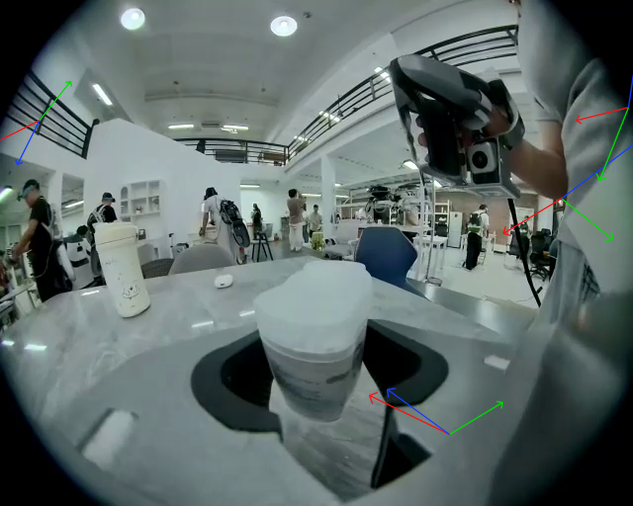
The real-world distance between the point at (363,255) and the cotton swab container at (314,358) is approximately 0.94 m.
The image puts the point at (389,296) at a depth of 0.29 m.
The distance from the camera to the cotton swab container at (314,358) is 0.13 m.
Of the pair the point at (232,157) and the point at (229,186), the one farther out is the point at (232,157).
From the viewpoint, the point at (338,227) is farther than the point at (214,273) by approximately 2.43 m.
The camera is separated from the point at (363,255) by 1.01 m.
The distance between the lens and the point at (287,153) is 5.05 m.
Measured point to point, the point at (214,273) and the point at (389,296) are 0.50 m apart.
